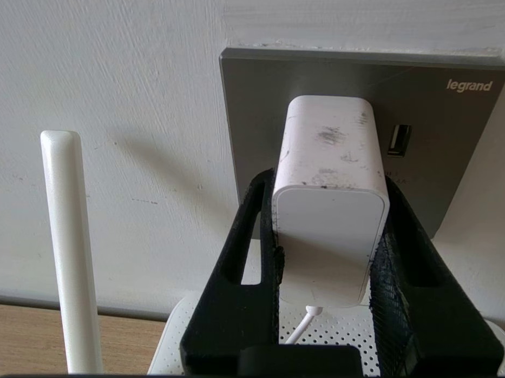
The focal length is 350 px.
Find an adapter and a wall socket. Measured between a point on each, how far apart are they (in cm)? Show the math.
Adapter: at (329, 199), depth ≈ 9.4 cm
Wall socket: at (404, 92), depth ≈ 12.2 cm
Offset in the image plane ≈ 4.7 cm
Depth offset = 12.2 - 9.4 = 2.8 cm
Total distance = √(offset in the image plane² + depth offset²) = √(4.7² + 2.8²) = 5.5 cm
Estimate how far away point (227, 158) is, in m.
0.17
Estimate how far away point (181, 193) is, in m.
0.18
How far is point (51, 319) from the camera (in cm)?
25.4
